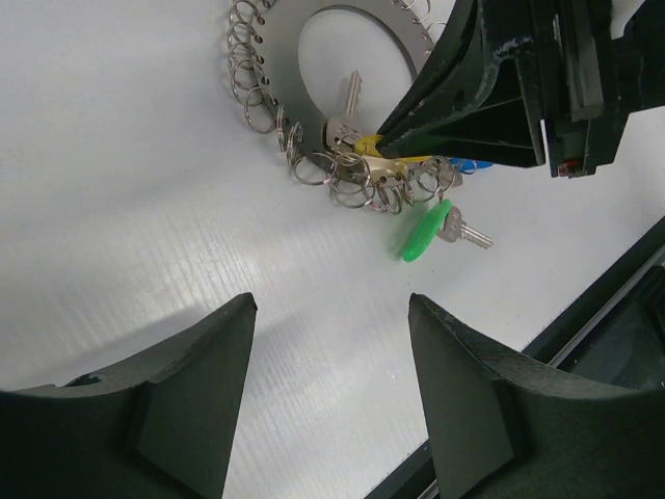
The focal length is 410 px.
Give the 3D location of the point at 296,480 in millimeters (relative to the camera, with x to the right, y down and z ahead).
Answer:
(-18, 107, 194)

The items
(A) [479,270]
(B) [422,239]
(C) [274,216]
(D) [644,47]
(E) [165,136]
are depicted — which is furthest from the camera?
(A) [479,270]

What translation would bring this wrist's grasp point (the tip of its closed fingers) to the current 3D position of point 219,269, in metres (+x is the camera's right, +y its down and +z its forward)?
(-0.051, -0.011, 0.038)

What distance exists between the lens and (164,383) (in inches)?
2.87

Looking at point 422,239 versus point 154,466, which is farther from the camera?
point 422,239

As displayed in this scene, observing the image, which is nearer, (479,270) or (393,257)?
(393,257)

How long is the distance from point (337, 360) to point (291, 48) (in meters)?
0.170

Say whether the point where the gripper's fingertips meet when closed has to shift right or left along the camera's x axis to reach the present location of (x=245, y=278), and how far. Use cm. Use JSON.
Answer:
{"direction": "left", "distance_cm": 4.0}

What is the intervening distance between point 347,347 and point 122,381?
152 mm

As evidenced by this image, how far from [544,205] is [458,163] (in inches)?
3.88

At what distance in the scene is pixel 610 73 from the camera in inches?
3.90

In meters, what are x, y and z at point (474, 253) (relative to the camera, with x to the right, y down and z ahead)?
(0.094, -0.002, 0.274)

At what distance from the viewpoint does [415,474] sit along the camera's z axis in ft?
0.751

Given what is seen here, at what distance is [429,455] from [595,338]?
191mm

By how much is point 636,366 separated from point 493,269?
18.7 centimetres

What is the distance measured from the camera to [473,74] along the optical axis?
0.133 meters

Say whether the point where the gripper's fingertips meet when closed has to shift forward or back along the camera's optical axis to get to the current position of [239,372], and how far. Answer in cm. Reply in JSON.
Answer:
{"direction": "back", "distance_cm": 2.2}

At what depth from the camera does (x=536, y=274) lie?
0.304 metres

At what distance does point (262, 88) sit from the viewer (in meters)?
0.208

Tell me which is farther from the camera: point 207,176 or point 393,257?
point 393,257

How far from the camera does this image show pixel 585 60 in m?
0.102

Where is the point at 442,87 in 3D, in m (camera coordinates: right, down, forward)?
(0.042, -0.066, 0.160)

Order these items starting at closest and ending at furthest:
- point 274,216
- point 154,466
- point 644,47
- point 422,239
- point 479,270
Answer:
point 154,466
point 644,47
point 274,216
point 422,239
point 479,270

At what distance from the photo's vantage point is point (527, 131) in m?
0.168

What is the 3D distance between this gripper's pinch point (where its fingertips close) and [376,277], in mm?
85

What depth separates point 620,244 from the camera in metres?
0.373

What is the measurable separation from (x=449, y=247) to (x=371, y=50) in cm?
13.3
